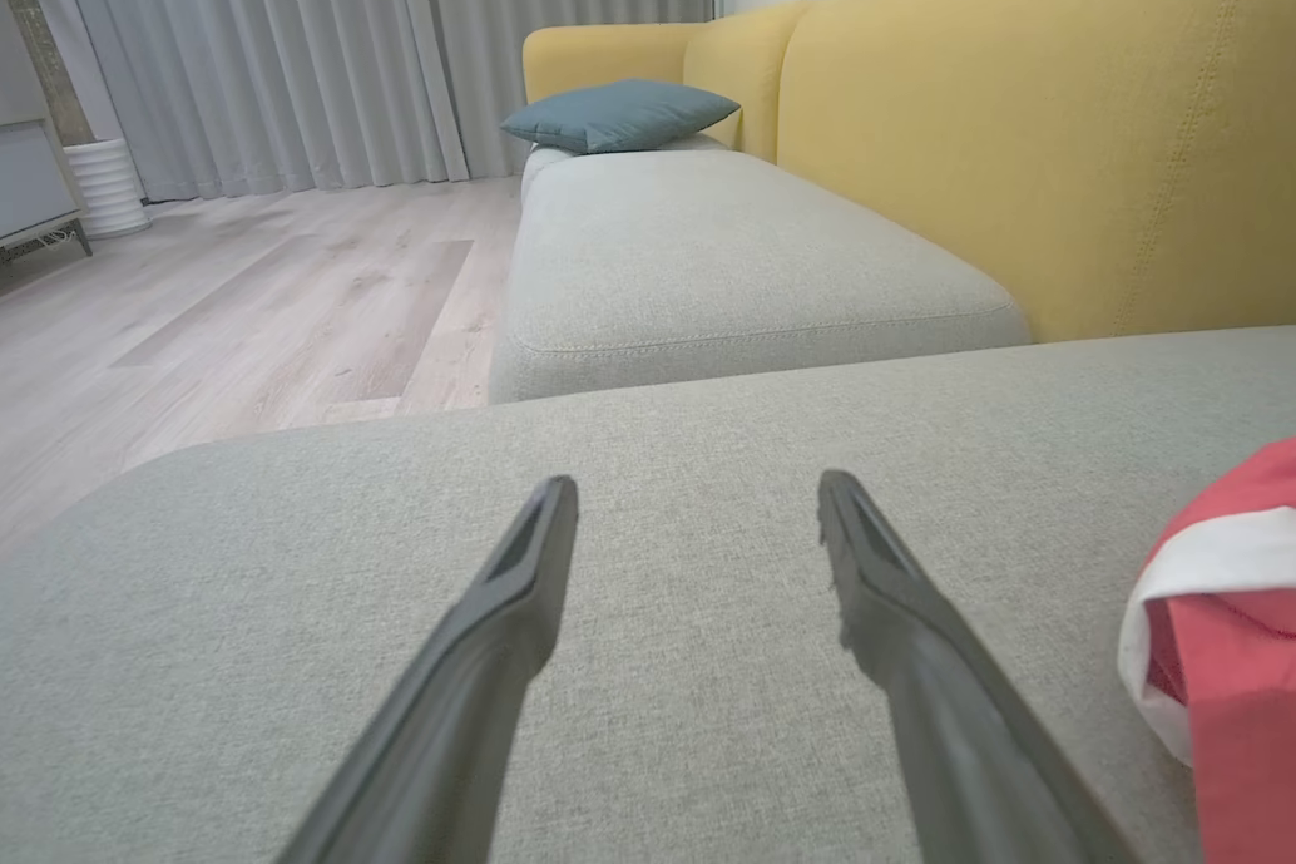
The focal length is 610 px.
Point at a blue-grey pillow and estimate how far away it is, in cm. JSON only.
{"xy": [624, 115], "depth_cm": 149.9}
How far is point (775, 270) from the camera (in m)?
0.64
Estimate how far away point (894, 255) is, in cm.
69.3
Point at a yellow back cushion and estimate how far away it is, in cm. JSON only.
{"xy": [1131, 126], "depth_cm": 53.9}
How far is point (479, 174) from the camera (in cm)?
335.0
